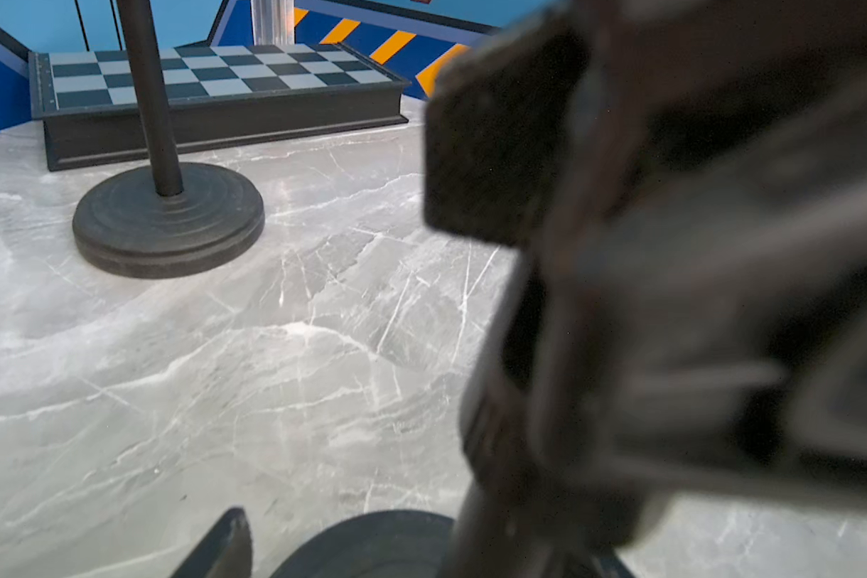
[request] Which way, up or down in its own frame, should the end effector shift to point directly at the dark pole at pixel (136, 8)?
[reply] up
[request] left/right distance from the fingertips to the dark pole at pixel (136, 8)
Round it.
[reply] left: 0.14 metres
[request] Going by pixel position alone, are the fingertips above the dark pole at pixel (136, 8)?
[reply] no
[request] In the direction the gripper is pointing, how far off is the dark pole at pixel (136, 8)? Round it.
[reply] 0.21 metres
